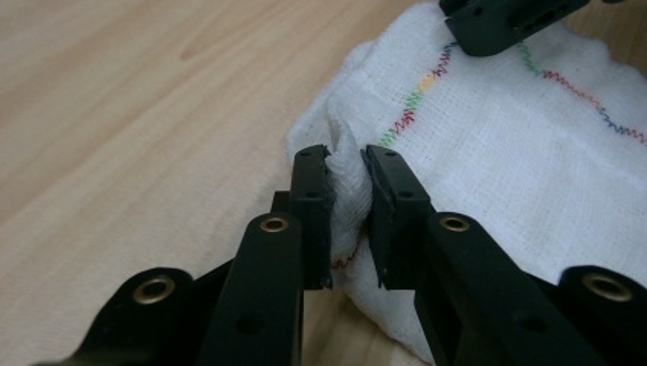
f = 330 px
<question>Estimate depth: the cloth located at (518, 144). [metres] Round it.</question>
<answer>The depth is 0.11 m.</answer>
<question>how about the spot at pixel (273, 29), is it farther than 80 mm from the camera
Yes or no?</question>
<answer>Yes.</answer>
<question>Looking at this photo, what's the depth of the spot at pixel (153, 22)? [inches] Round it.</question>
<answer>6 in, roughly.</answer>
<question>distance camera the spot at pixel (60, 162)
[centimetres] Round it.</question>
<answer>About 12 cm.</answer>
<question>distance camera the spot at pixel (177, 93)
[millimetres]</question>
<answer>The depth is 133 mm.</answer>
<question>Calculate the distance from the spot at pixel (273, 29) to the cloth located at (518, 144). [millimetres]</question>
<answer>~112 mm</answer>
